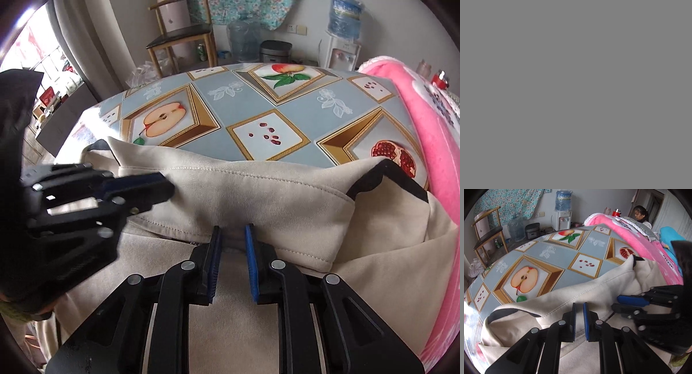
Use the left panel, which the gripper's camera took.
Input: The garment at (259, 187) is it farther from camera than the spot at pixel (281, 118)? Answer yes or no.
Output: No.
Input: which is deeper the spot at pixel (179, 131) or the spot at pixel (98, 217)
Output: the spot at pixel (179, 131)
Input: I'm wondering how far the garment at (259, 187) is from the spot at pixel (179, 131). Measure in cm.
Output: roughly 14cm
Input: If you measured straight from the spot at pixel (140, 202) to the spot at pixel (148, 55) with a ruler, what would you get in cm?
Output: Roughly 163cm.
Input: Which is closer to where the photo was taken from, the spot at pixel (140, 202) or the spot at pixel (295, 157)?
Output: The nearer one is the spot at pixel (140, 202).
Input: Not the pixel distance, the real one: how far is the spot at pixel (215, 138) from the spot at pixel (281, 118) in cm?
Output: My estimate is 8cm.
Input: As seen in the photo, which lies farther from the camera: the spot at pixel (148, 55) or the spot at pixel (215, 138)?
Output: The spot at pixel (148, 55), by depth.
